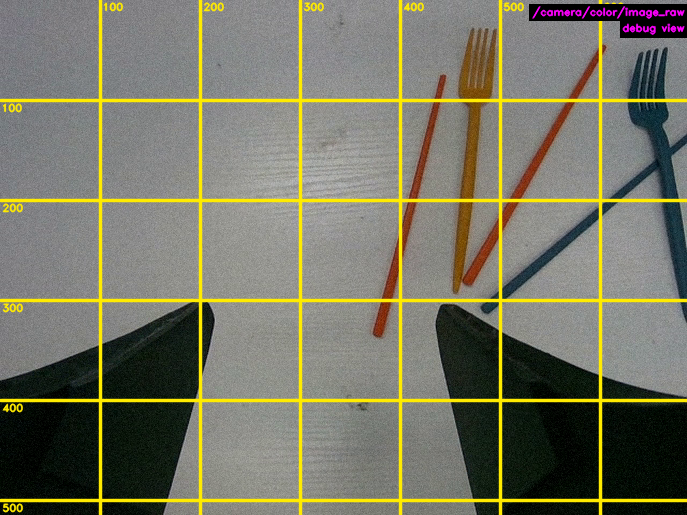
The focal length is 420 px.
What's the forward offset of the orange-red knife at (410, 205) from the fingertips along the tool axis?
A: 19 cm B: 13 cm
B
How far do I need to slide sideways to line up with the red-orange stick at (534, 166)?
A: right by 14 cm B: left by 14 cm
A
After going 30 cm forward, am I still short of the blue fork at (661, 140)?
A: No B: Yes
A
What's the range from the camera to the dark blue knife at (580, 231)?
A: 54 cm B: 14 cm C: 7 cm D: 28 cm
D
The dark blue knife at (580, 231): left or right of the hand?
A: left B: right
B
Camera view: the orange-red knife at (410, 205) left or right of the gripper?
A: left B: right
B
